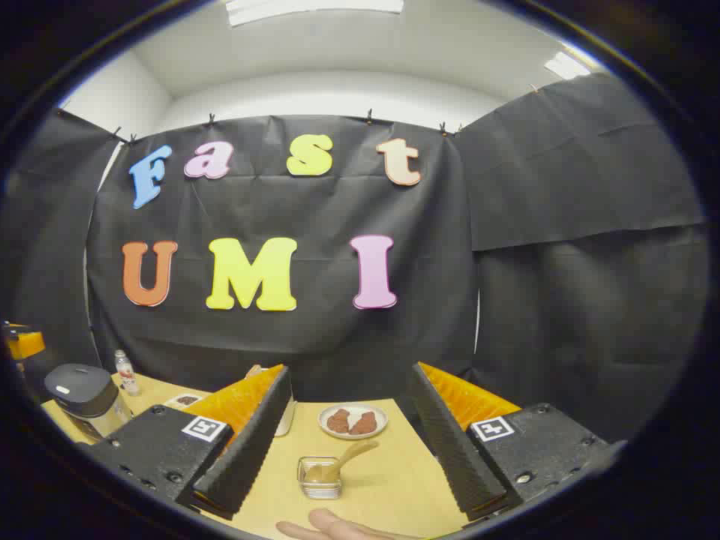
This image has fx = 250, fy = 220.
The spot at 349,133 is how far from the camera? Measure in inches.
40.3
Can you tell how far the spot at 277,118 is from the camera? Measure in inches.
36.9
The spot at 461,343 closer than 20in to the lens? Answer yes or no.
no
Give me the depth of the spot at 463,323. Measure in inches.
37.0
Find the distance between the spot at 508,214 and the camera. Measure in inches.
32.4
